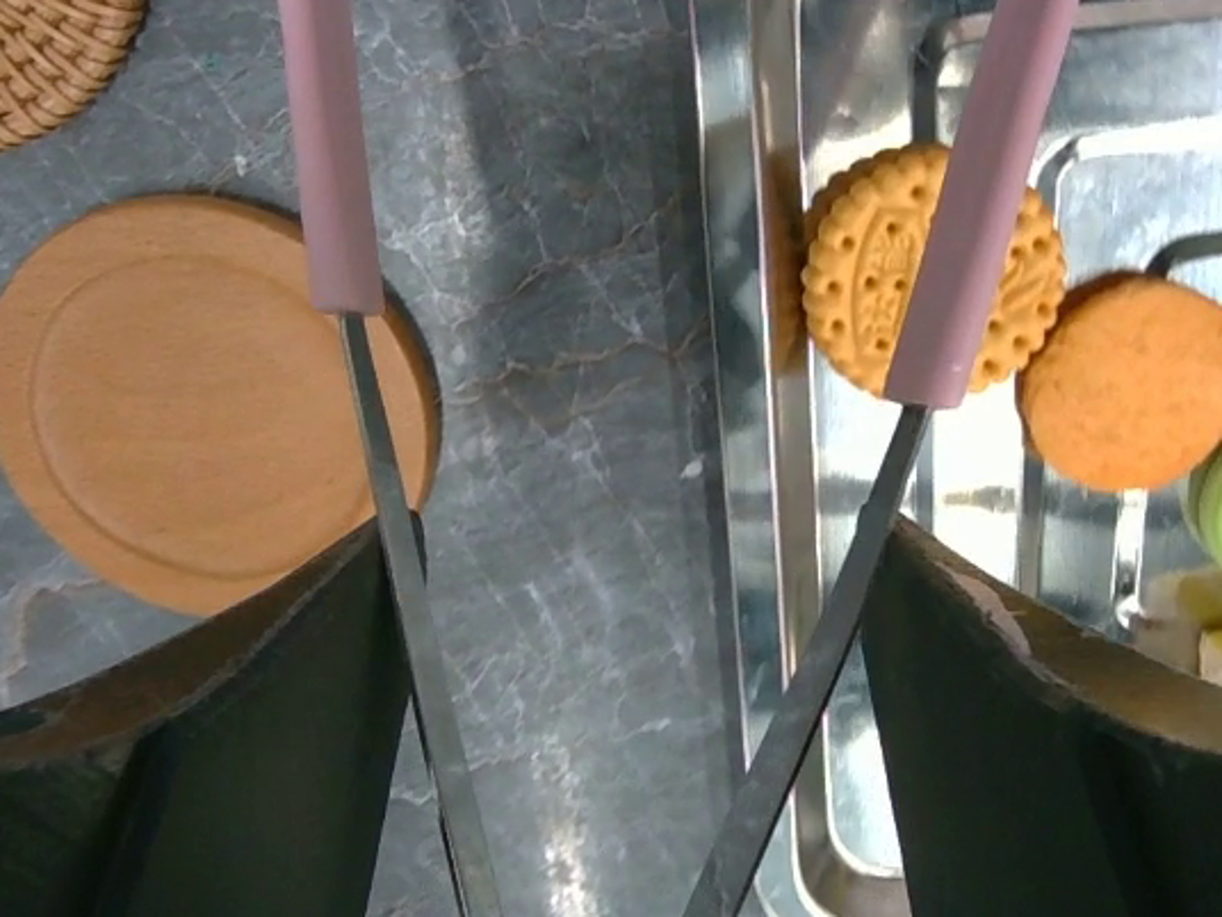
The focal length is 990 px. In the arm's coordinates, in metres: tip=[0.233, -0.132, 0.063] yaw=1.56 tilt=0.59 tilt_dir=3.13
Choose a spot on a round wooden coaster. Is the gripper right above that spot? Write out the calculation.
Round wooden coaster: pixel (167, 388)
Spot straight below the gripper: (640, 420)
Gap right in the picture ≈ -0.093 m
Gap up in the picture ≈ 0.009 m
Picture right, in the arm's axes = (cos(yaw), sin(yaw)) = (cos(1.56), sin(1.56)) = (0.011, 1.000)
Picture up, in the arm's axes = (-sin(yaw), cos(yaw)) = (-1.000, 0.011)
Move = gap right × picture right + gap up × picture up = -0.093 × (0.011, 1.000) + 0.009 × (-1.000, 0.011) = (-0.010, -0.093) m
Goal = tip + move = (0.233, -0.132) + (-0.010, -0.093) = (0.223, -0.225) m
Length of the move = √((-0.010)² + (-0.093)²) = 0.094 m
Lined up (within 0.02 m)? 0.094 ≥ 0.02, so no
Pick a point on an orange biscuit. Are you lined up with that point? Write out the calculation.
Orange biscuit: pixel (1134, 382)
Spot straight below the gripper: (640, 420)
Gap right in the picture ≈ 0.097 m
Gap up in the picture ≈ 0.010 m
Picture right, in the arm's axes = (cos(yaw), sin(yaw)) = (cos(1.56), sin(1.56)) = (0.011, 1.000)
Picture up, in the arm's axes = (-sin(yaw), cos(yaw)) = (-1.000, 0.011)
Move = gap right × picture right + gap up × picture up = 0.097 × (0.011, 1.000) + 0.010 × (-1.000, 0.011) = (-0.009, 0.097) m
Goal = tip + move = (0.233, -0.132) + (-0.009, 0.097) = (0.224, -0.035) m
Length of the move = √((-0.009)² + 0.097²) = 0.097 m
Lined up (within 0.02 m)? 0.097 ≥ 0.02, so no
